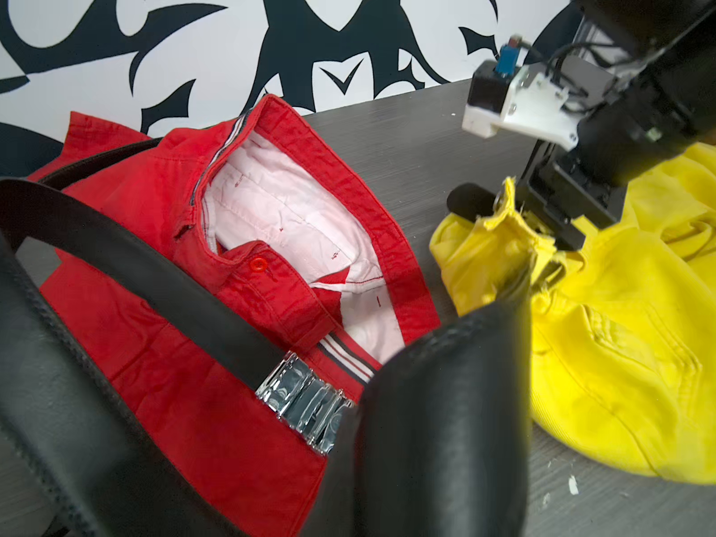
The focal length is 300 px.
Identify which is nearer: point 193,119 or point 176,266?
point 176,266

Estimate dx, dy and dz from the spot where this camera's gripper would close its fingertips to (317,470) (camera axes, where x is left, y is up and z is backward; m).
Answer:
(0.028, -0.079, -0.108)

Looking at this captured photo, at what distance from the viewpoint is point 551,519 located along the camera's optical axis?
0.22 meters

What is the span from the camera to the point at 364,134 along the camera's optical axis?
0.52 metres

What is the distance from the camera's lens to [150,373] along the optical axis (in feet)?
0.74

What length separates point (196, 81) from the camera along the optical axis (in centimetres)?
46.7

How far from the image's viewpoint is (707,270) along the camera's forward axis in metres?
0.28

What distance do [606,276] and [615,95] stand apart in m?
0.16

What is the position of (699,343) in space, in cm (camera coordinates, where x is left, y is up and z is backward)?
(-27.6, -5.6, -24.0)

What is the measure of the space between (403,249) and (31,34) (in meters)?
0.53

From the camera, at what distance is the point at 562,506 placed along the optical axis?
222mm

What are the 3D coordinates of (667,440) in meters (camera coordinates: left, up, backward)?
(-0.214, -0.111, -0.207)

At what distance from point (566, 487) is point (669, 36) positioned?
0.28 meters

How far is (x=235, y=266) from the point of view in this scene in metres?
0.24

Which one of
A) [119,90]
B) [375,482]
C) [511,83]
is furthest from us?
[119,90]

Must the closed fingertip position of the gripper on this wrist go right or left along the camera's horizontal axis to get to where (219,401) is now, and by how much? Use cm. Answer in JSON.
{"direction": "left", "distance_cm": 10.0}

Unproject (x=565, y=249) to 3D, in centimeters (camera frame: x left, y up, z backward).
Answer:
(-15.8, 1.4, -22.6)

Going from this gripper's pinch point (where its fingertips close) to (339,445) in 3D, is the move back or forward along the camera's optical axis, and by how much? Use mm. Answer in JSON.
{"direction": "back", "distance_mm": 18}

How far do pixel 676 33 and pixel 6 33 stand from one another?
657mm

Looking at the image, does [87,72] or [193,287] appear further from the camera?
[87,72]

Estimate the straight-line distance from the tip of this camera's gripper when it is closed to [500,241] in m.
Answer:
0.18

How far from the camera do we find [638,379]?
213mm

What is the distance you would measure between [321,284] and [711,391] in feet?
1.07

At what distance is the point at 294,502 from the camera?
0.644 ft

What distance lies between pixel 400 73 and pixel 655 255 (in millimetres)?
502

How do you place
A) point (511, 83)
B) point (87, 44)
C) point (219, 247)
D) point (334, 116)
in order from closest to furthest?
point (511, 83), point (219, 247), point (87, 44), point (334, 116)
